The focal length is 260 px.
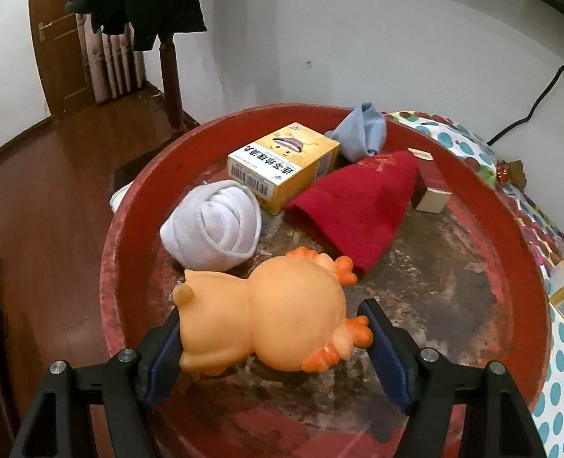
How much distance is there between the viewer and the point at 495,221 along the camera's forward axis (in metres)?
0.19

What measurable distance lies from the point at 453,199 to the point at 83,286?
111.8 centimetres

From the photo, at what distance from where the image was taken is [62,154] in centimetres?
130.3

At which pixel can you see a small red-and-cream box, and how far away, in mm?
(431, 188), 194 mm

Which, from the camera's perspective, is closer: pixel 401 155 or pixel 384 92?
pixel 401 155

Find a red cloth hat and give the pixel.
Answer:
(359,205)

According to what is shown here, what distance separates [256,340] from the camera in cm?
9.2

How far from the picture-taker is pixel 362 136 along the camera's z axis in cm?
19.7

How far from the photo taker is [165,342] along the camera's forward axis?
0.260 ft

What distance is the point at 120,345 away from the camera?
8.4 centimetres

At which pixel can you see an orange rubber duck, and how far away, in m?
(274,315), 0.093 m

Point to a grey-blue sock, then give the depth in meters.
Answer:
[363, 131], 0.196 meters

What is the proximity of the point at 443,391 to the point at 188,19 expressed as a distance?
0.86 meters

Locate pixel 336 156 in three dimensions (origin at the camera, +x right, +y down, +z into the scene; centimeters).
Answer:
(4.8, -6.4, 22.2)

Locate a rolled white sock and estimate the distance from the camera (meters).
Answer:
(215,224), 0.125 meters

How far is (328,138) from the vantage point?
21.7 cm

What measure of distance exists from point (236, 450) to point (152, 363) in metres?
0.07

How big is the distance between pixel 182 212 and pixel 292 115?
0.548 feet

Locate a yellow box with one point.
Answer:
(282, 165)

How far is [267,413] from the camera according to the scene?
0.11 m

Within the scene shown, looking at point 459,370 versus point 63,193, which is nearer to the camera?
point 459,370

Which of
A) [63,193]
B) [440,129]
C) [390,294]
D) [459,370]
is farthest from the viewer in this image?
[63,193]

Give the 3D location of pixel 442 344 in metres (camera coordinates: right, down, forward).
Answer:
(0.105, 0.075, 0.134)
